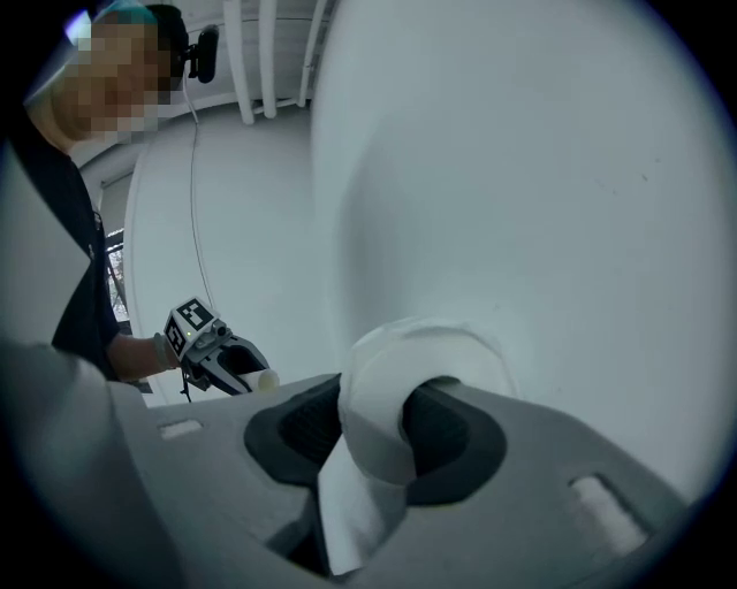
Which is closer to where the photo was taken from, pixel (392,252) or the roll at (392,381)?
Answer:
The roll at (392,381) sits closer.
Which is closer to where the photo was taken from, pixel (227,236) or pixel (525,237)?
Answer:
Pixel (525,237) sits closer.
Which is closer to where the photo was taken from, pixel (440,189) or pixel (227,166)?
Answer:
Pixel (440,189) sits closer.
Which is closer to where the photo was taken from, pixel (384,420) or pixel (238,290)?
Answer:
Pixel (384,420) sits closer.
Measure pixel (384,420) to the roll at (392,381), straight line.
Answer:
About 1 inch apart.
How far is it from pixel (392,252) over to pixel (238,290)?
Answer:
Close to 44 inches.
If you measured straight from pixel (525,237) to pixel (227,236) with a ruler, what would you get?
Answer:
Looks like 54 inches.
